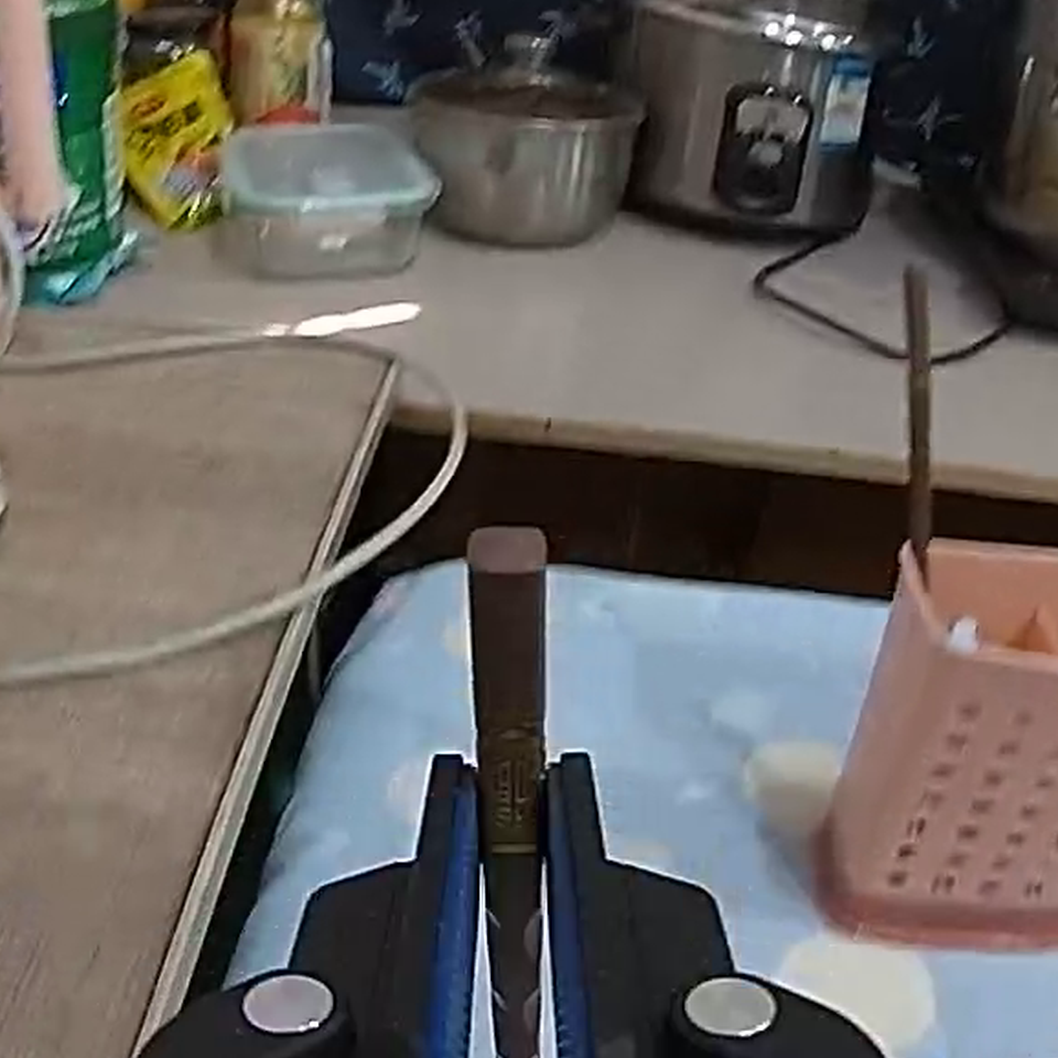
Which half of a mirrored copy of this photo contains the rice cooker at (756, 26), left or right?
Left.

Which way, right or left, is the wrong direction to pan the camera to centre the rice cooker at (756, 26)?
Left.

